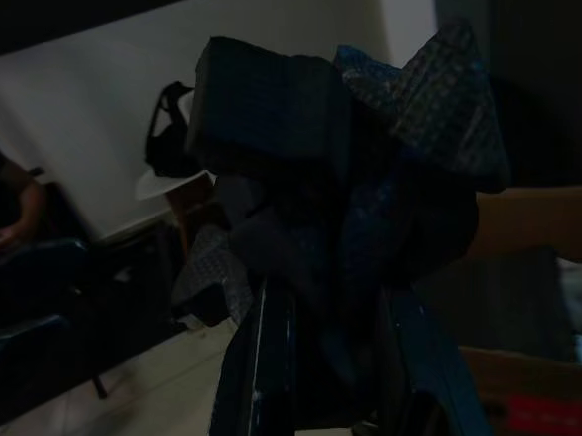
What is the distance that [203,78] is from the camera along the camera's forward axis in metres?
0.085

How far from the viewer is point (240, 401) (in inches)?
2.63

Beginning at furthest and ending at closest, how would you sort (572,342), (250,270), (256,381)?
(572,342)
(250,270)
(256,381)

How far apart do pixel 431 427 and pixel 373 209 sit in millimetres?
42

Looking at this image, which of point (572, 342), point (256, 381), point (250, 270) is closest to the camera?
point (256, 381)

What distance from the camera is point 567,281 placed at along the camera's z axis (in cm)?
49.5

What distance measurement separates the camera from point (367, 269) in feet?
0.288

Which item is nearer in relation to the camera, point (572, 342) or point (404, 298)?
point (404, 298)

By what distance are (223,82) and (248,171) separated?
0.019m

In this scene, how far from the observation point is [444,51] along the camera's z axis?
0.081m

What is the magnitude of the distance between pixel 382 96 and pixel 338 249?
35mm

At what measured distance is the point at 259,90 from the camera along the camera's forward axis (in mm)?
83

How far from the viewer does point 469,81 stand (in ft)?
0.255

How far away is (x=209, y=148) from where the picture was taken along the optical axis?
0.081m

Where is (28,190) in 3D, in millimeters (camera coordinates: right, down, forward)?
(-793, -85, 1228)

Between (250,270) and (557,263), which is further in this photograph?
(557,263)

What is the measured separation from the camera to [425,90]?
0.080m

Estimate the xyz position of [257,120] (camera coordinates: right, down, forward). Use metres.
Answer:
(-0.007, -0.020, 0.082)

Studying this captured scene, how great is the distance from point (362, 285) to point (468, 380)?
2.8 cm

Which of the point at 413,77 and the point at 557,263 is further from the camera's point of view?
the point at 557,263

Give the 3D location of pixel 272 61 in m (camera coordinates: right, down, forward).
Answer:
(-0.004, -0.033, 0.084)

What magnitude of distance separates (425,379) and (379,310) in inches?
0.77
